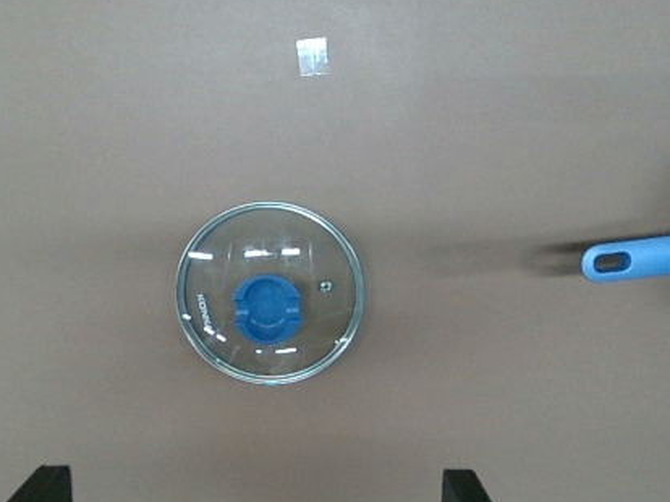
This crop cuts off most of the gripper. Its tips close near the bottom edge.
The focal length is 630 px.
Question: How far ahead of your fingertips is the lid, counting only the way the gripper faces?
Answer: Around 14.5 inches to go.

